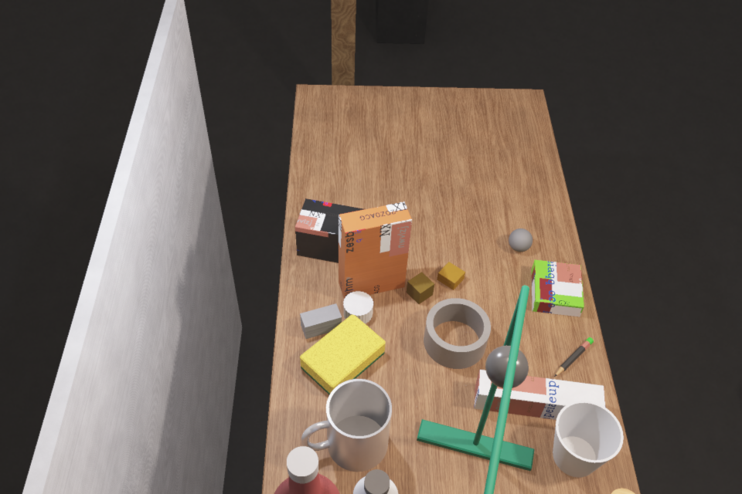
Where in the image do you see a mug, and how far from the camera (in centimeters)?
(355, 418), 107.1 centimeters

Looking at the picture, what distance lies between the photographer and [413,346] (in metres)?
1.155

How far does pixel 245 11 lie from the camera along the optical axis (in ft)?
10.796

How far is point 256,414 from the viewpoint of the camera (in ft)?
6.813

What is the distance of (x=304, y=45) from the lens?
314.6 centimetres

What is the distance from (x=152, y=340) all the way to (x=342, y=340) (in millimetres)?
322

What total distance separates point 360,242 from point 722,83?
2531 mm

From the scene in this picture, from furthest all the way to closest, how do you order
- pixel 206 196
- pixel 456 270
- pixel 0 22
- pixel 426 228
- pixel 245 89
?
1. pixel 0 22
2. pixel 245 89
3. pixel 206 196
4. pixel 426 228
5. pixel 456 270

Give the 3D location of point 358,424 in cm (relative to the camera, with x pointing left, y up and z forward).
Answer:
(1.8, -25.1, 106.5)

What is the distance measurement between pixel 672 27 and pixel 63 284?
8.861ft

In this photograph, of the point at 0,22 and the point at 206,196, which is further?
the point at 0,22

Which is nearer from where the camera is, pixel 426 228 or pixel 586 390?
pixel 586 390

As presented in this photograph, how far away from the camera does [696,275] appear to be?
2.436 m

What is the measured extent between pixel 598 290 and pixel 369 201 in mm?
1284

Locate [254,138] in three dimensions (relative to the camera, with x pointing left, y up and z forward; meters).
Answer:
(0.427, 0.399, 2.778)

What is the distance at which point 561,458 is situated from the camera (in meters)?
1.007

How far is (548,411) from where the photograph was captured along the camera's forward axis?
1.067m

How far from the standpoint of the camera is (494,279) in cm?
124.2
